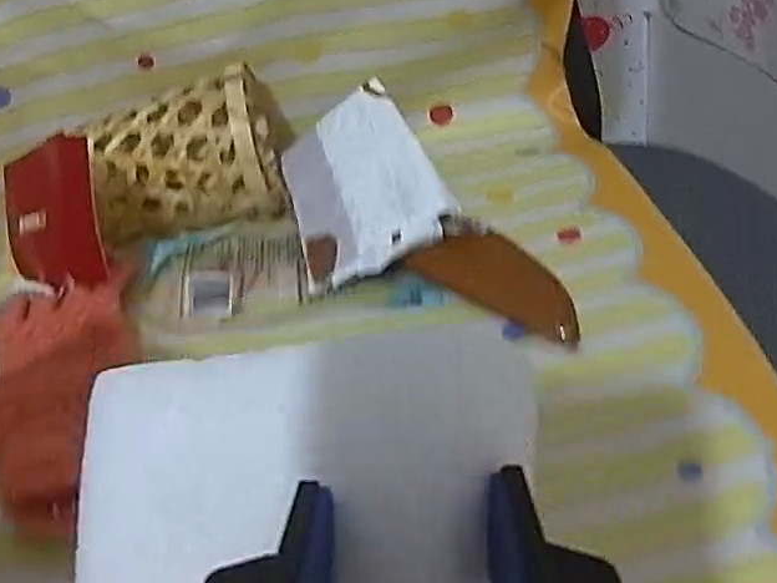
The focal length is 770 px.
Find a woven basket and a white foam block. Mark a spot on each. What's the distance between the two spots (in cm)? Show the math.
Woven basket: at (193, 160), depth: about 37.8 cm
White foam block: at (201, 452), depth: about 14.0 cm
Gap across the image: about 12.7 cm
Depth gap = 37.8 - 14.0 = 23.8 cm
Distance = sqrt(gap across the image^2 + depth gap^2) = sqrt(12.7^2 + 23.8^2) = 27.0 cm
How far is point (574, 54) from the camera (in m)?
0.459
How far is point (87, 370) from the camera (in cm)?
30.9
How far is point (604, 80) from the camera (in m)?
0.765
